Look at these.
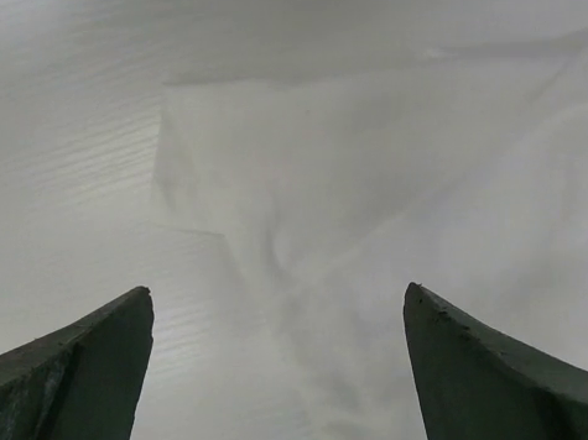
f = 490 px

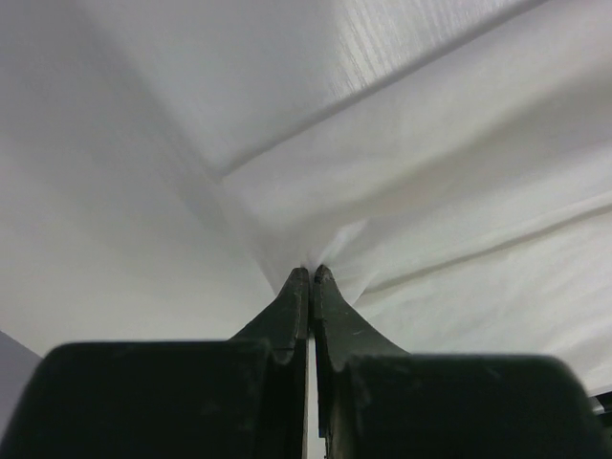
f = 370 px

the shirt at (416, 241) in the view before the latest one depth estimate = 251 millimetres
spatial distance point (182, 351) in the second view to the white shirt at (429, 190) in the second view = 149 millimetres
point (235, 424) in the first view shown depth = 265 millimetres
